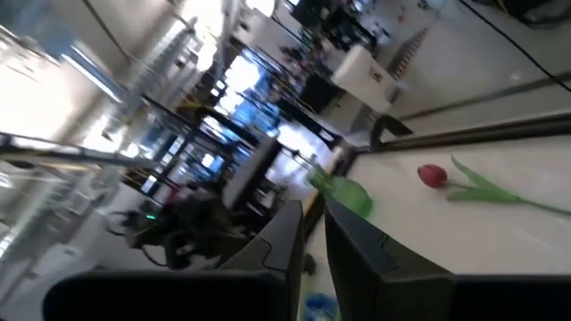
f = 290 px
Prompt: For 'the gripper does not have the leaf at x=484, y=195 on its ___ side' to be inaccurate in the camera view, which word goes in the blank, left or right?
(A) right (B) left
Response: A

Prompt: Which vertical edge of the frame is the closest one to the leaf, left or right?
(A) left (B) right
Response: B

